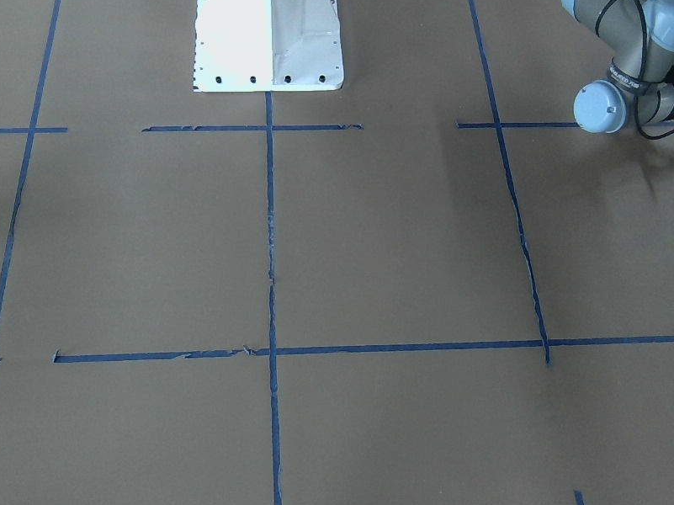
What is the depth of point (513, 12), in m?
1.135
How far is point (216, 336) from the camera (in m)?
0.842
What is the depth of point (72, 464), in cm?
76.0
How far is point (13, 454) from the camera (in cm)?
76.1
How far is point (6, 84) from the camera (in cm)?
100.9
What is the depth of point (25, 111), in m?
0.988
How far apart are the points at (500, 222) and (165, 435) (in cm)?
60.5
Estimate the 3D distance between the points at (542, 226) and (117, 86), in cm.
75.7
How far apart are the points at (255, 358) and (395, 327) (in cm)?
20.9
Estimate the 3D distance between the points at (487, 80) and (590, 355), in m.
0.526
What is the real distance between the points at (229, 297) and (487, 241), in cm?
41.5
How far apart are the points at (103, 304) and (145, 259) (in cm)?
9.0
